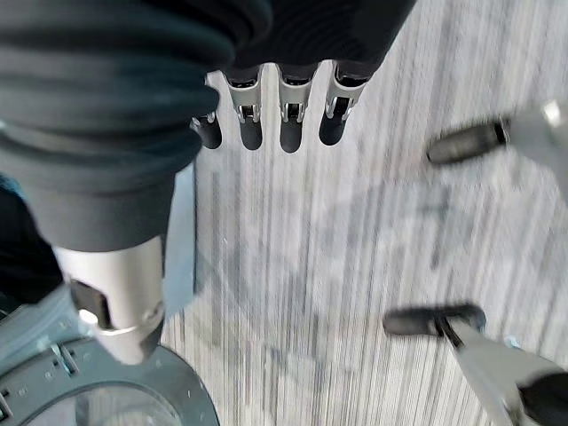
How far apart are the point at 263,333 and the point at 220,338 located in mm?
129

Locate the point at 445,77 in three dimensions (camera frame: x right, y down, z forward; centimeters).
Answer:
(30.4, -25.6, 48.3)

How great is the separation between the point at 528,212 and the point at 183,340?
82.9 cm

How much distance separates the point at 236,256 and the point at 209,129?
52.8cm

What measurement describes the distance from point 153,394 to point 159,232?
46.1cm

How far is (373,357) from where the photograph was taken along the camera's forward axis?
60.1 centimetres

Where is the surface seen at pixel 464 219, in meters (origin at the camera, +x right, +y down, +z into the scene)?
(0.354, -0.011, 0.508)

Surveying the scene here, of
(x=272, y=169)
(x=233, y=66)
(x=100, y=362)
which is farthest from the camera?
(x=272, y=169)

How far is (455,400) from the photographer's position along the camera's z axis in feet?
1.854

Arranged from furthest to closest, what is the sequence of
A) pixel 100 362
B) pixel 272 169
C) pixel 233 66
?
pixel 272 169, pixel 100 362, pixel 233 66

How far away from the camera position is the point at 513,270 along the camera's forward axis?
497 millimetres

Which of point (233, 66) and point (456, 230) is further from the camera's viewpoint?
point (456, 230)

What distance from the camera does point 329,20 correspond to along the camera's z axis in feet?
0.229

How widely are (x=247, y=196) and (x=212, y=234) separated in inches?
5.31

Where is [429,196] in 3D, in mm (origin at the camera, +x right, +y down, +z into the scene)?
(295, -54, 516)

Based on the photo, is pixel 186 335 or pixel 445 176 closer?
pixel 445 176

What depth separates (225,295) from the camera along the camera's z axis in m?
0.699

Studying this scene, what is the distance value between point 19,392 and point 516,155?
81.1 centimetres

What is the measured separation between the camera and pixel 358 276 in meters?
0.573

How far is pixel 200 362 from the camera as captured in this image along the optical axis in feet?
2.564

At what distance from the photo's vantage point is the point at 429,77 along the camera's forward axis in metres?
0.489

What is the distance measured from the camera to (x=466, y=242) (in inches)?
20.16
